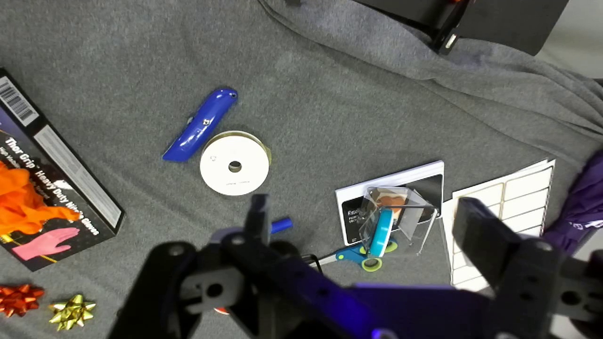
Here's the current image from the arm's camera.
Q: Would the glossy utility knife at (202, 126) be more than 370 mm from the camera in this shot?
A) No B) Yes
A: B)
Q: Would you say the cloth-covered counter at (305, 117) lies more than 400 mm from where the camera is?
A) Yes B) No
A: A)
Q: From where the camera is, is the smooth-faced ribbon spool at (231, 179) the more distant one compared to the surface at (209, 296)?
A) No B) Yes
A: B)
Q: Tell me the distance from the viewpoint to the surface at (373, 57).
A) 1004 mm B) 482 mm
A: B)
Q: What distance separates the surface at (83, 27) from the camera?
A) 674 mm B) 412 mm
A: B)
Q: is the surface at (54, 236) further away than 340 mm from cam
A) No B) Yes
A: B)
